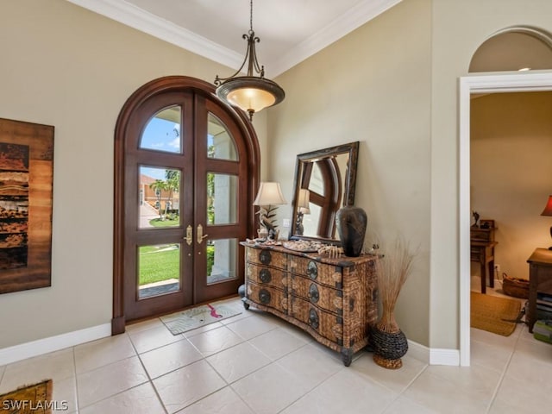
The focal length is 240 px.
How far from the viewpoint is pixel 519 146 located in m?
3.85

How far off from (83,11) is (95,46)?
32cm

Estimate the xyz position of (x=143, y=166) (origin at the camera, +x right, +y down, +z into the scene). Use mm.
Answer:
(-1615, -489, 2977)

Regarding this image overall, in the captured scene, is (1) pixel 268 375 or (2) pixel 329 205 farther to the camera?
(2) pixel 329 205

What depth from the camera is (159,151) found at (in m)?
3.08

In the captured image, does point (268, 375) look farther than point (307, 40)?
No

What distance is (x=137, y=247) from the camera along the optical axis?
2932 mm

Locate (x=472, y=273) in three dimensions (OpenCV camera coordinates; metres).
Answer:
(3.44, 1.17, 4.28)

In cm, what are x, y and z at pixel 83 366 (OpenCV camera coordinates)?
(-165, 136, 209)

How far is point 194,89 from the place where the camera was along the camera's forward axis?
3.30 metres

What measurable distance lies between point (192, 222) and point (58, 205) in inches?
54.9

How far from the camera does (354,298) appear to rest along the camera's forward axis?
218 centimetres

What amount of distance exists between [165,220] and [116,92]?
153 centimetres

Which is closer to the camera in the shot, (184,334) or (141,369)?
(141,369)

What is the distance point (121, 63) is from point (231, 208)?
2183 millimetres

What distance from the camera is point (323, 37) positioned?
303 centimetres

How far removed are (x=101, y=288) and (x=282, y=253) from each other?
6.42 ft

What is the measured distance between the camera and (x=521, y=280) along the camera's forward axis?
11.8ft

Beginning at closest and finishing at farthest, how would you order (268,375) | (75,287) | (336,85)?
(268,375) < (75,287) < (336,85)

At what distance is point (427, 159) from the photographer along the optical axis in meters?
2.18

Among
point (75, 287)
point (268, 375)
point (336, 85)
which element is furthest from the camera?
point (336, 85)

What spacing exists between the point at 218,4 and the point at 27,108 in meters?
2.11

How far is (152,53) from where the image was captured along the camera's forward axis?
290 centimetres
